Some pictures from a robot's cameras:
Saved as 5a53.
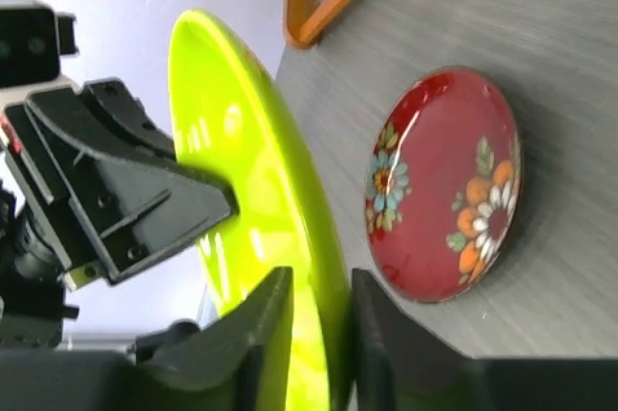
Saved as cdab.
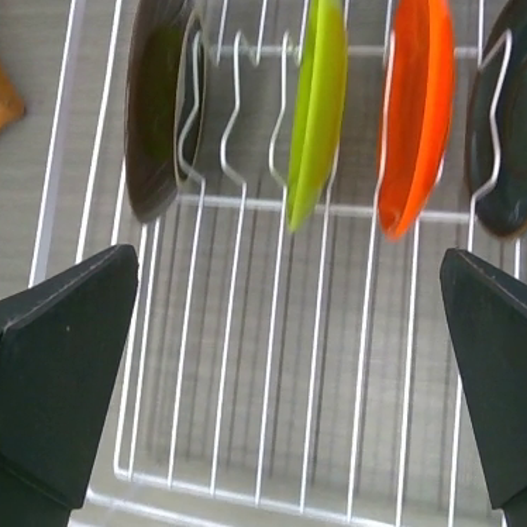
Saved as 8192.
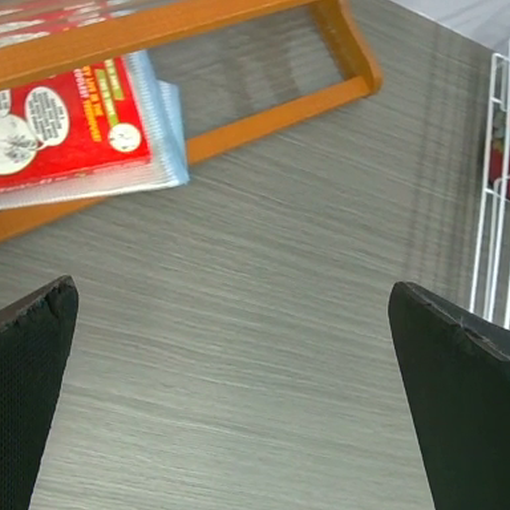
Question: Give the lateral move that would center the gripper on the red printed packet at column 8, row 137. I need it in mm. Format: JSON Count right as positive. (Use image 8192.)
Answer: {"right_mm": -167}

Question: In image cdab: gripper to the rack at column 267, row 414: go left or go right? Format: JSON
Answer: {"estimate": "left"}

